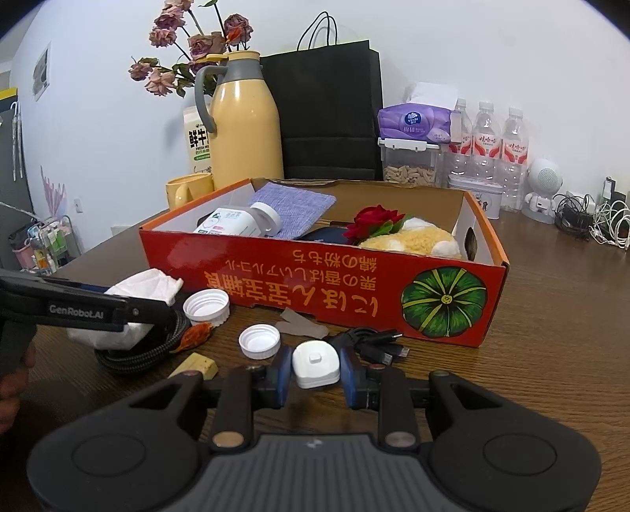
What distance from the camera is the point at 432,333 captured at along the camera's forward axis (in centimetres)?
20.1

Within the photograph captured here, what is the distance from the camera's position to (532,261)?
316 millimetres

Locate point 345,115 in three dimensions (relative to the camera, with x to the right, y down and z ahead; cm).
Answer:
(5.6, -32.4, 49.3)

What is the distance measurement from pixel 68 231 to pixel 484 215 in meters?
1.962

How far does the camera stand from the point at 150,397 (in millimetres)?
71

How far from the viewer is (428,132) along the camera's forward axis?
0.425 m

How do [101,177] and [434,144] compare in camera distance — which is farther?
[101,177]

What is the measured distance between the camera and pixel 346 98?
47.3cm

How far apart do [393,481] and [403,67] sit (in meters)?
0.693

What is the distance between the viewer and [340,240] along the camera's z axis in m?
0.304

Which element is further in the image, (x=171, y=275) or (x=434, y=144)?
(x=434, y=144)

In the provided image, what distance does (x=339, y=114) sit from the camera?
1.630 feet

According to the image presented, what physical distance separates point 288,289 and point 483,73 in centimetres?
61.6

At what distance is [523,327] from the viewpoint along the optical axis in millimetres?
210

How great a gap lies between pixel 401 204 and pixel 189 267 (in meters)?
0.281

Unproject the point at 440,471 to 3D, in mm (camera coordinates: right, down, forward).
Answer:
(24, 36, 44)

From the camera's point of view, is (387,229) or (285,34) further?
(285,34)

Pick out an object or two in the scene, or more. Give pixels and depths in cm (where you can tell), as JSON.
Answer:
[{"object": "yellow plush", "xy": [410, 238], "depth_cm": 23.8}, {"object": "braided black cable", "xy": [150, 347]}, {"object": "white charger plug", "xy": [315, 364], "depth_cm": 12.9}, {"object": "yellow block", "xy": [196, 366]}, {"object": "orange scrap", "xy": [196, 334], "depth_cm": 21.3}]
